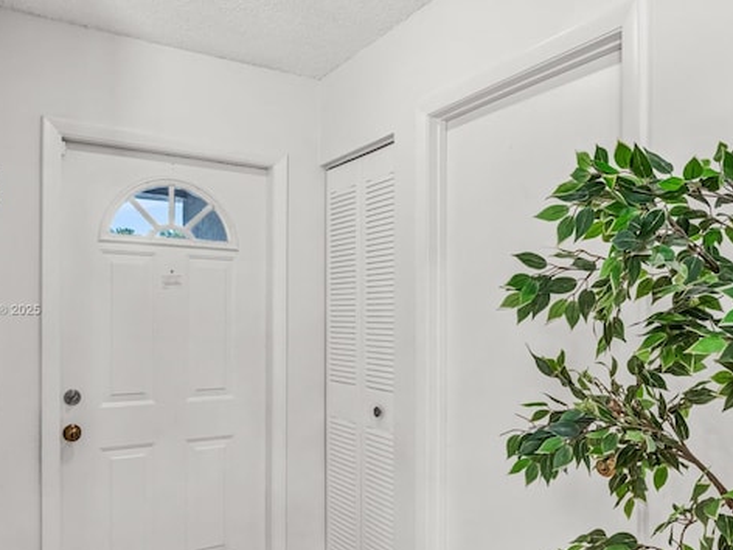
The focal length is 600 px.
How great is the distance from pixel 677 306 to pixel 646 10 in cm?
98

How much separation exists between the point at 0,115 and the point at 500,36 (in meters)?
1.76

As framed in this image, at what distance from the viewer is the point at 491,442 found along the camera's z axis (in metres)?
1.94

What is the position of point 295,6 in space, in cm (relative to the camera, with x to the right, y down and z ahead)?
(-26, -96, 222)

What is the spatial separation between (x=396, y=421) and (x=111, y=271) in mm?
1283

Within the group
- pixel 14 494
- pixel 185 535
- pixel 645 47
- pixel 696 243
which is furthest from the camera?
pixel 185 535

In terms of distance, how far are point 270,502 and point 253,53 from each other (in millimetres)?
1959

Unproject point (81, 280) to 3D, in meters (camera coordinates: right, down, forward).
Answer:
(-1.12, 0.02, 2.31)

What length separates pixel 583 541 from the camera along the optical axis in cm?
100

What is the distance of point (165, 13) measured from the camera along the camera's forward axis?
224 centimetres

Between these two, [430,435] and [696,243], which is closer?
[696,243]

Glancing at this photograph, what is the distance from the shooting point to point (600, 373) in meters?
1.62

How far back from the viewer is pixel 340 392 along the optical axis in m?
2.70

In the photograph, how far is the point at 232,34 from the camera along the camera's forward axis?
7.93 feet

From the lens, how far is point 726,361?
0.79m

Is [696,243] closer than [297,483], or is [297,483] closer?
[696,243]

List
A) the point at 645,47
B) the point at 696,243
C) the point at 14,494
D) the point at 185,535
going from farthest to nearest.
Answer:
the point at 185,535 > the point at 14,494 > the point at 645,47 > the point at 696,243

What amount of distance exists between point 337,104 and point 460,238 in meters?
1.01

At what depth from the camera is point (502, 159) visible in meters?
1.96

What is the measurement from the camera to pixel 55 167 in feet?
7.35

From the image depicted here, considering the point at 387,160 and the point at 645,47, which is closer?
the point at 645,47

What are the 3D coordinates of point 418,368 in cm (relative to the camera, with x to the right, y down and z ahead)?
(19, 34, 216)

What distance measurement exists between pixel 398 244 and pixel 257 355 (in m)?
0.86
